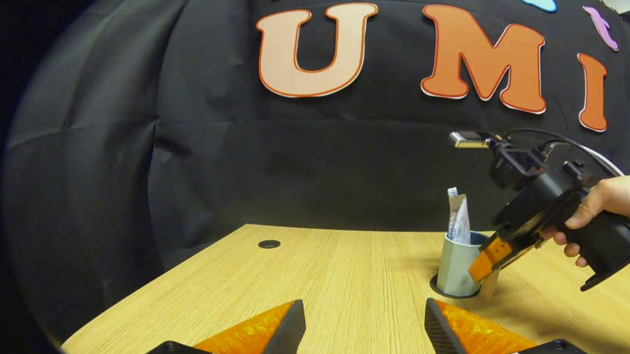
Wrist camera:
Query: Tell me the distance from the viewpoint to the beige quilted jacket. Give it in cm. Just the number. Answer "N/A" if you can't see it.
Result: N/A
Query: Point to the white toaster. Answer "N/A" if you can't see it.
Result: N/A
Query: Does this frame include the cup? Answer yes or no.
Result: Yes.
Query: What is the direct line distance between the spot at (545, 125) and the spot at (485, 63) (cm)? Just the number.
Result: 26.7
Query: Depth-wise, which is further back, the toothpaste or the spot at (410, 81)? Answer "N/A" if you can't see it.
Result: spot at (410, 81)
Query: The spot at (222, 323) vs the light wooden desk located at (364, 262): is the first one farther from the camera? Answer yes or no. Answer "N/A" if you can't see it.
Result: No.
